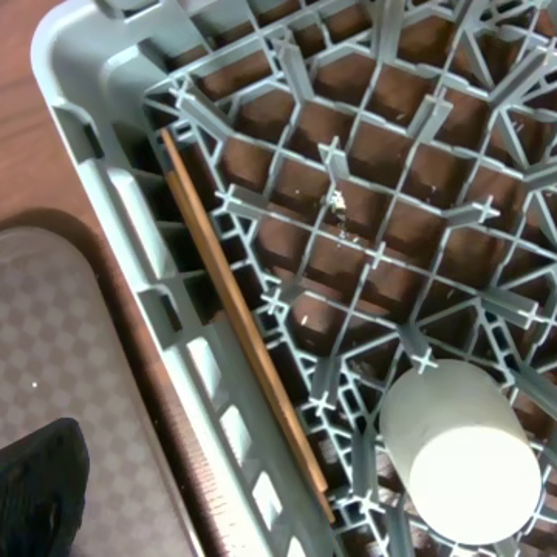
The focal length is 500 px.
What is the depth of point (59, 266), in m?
0.335
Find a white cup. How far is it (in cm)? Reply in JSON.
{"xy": [464, 463], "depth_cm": 22.0}
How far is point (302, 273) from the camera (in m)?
0.315
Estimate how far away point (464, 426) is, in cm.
22.0
